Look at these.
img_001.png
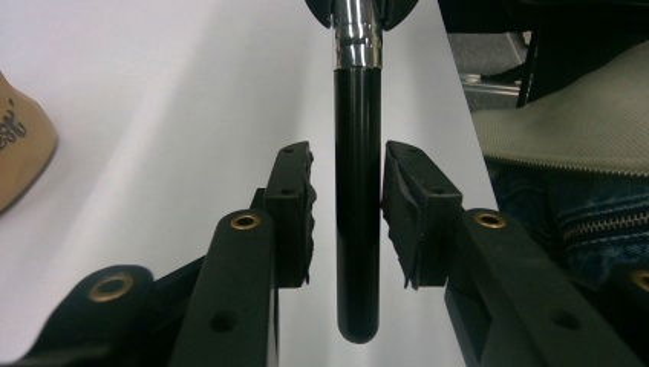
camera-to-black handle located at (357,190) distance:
87 mm
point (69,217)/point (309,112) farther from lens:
Point (309,112)
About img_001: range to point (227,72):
252 mm
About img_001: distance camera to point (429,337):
146 mm
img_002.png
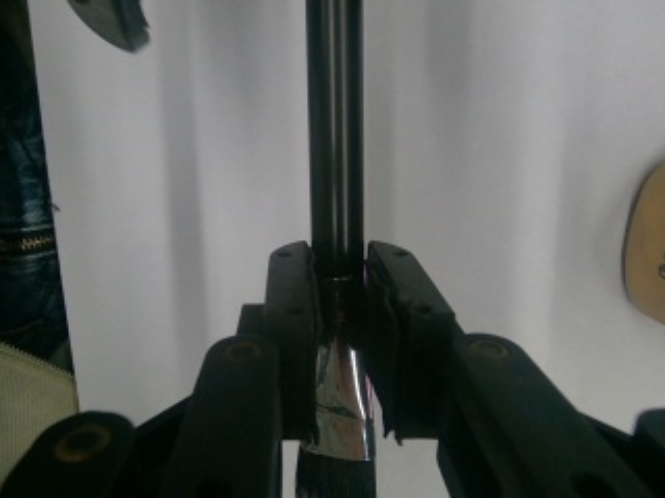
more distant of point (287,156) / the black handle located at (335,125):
Point (287,156)
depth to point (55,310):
251 mm
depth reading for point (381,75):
195 mm
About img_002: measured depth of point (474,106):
204 mm
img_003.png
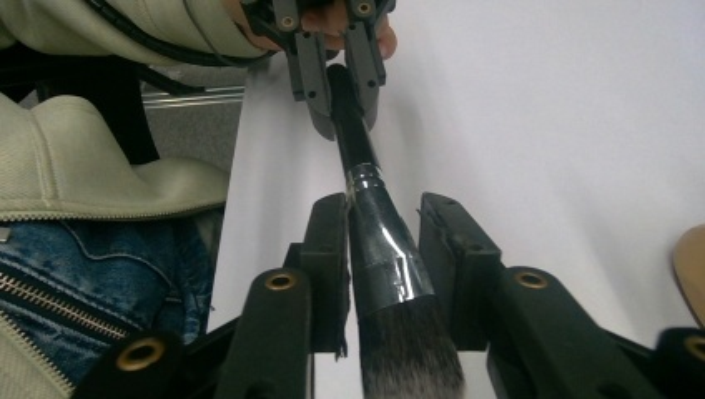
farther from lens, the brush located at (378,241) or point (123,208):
Point (123,208)
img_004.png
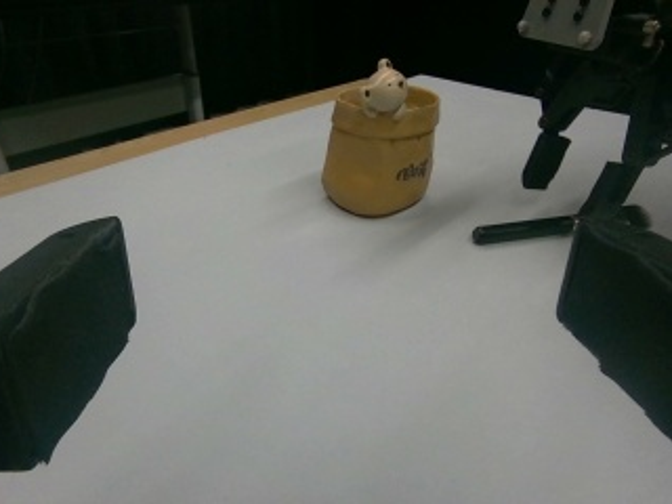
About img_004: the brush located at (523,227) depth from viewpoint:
321 mm
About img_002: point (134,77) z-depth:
180 mm
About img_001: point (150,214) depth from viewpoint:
179 mm
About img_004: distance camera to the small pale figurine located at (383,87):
285 mm
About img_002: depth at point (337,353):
87 mm
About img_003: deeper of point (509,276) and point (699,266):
Point (699,266)
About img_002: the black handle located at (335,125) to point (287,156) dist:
122 mm
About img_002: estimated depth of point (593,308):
231 mm
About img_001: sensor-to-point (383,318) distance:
150 mm
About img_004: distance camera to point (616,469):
181 mm
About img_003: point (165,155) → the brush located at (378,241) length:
1341 mm
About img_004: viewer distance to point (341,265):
290 mm
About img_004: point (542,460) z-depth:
183 mm
